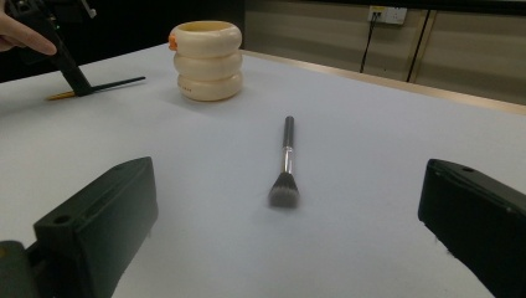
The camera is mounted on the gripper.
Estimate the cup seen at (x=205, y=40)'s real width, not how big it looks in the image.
9.5 cm

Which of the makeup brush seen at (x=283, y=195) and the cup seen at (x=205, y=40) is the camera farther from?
the cup

